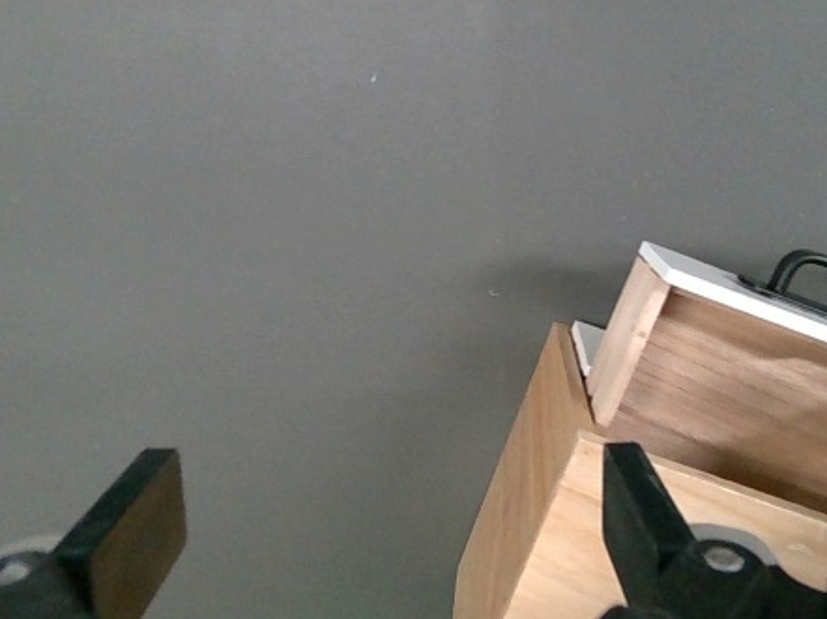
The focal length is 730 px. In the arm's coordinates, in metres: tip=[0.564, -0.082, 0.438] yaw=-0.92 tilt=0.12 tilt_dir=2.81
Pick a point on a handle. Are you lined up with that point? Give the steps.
Handle: pixel (783, 275)
Going straight down, the gripper lands at: (481, 211)
Gap right in the picture ≈ 0.189 m
Gap up in the picture ≈ -0.018 m
Picture right, in the arm's axes = (cos(yaw), sin(yaw)) = (cos(-0.92), sin(-0.92)) = (0.606, -0.796)
Picture up, in the arm's axes = (-sin(yaw), cos(yaw)) = (0.796, 0.606)
Move = gap right × picture right + gap up × picture up = 0.189 × (0.606, -0.796) + (-0.018) × (0.796, 0.606) = (0.100, -0.161) m
Goal = tip + move = (0.564, -0.082) + (0.100, -0.161) = (0.664, -0.243) m
Distance to move = √(0.100² + (-0.161)²) = 0.190 m
Lined up (within 0.02 m)? 0.190 ≥ 0.02, so no
